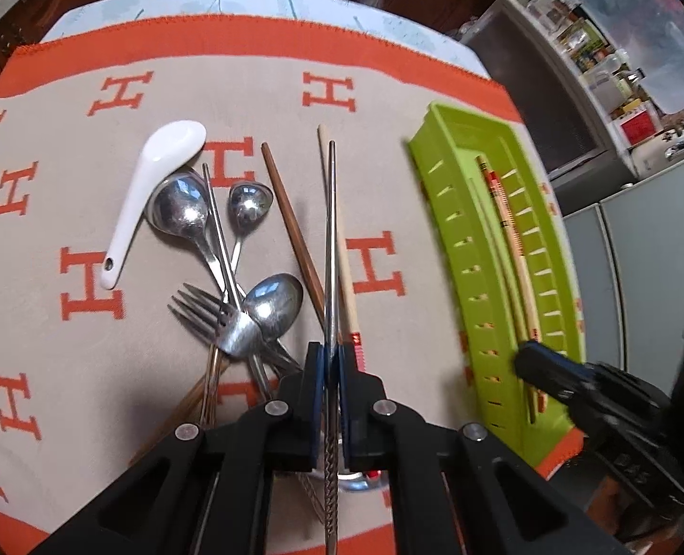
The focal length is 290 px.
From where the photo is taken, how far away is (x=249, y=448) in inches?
2.44

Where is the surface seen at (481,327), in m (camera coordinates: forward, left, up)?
(0.192, -0.101, -0.036)

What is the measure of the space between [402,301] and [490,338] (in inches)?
2.76

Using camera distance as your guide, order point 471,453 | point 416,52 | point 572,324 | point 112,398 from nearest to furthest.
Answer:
1. point 471,453
2. point 112,398
3. point 572,324
4. point 416,52

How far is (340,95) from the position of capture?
0.214 meters

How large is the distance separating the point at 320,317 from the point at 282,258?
0.041m

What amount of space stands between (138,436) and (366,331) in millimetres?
153

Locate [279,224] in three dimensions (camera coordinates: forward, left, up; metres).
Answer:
(0.173, 0.038, 0.032)

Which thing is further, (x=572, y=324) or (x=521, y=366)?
(x=572, y=324)

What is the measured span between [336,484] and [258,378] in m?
0.069

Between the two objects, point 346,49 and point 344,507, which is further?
point 346,49

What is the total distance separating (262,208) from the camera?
164 mm

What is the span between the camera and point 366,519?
5.89 inches

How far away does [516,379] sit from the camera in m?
0.163

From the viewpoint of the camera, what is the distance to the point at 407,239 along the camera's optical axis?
0.205 m

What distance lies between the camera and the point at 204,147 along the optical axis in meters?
0.164

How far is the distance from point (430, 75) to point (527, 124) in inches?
20.10

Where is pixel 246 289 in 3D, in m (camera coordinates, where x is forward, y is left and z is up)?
(0.158, 0.053, -0.007)

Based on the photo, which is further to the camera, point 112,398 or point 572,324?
point 572,324

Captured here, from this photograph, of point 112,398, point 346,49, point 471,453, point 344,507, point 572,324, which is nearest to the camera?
point 471,453

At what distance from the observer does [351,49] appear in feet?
0.776

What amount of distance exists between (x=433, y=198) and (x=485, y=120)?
0.104 m

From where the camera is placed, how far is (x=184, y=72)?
0.167m
